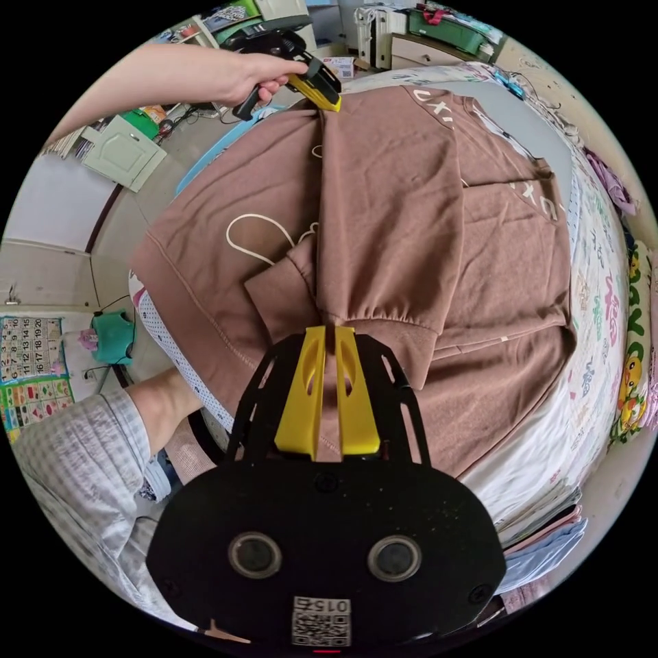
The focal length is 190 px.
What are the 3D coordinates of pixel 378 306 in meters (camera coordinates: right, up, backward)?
(0.058, 0.034, -0.218)

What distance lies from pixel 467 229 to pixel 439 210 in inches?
1.96

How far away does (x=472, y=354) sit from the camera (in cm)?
21.7

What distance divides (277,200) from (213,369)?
0.880ft

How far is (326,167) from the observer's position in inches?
7.67

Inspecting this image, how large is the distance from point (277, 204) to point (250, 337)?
7.57 inches

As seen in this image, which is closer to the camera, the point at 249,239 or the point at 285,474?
the point at 285,474

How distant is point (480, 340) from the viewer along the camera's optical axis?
211 mm

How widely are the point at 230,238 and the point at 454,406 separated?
1.338ft

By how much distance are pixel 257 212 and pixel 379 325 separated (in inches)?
9.20

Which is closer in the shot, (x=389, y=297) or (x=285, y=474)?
(x=285, y=474)

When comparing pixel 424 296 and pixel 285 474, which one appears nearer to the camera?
pixel 285 474

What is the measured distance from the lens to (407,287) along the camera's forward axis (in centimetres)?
21.9

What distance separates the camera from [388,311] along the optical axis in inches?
8.48

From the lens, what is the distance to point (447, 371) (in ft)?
0.732

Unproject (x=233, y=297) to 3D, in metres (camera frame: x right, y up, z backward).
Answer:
(-0.132, 0.052, -0.244)

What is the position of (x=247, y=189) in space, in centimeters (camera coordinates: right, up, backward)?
(-12.5, 22.6, -23.1)

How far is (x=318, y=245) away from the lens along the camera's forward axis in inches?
8.16

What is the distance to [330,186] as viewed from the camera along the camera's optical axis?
199 millimetres

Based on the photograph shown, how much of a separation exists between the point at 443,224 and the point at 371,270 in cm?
12.7

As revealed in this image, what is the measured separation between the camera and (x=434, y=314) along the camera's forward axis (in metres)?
0.203
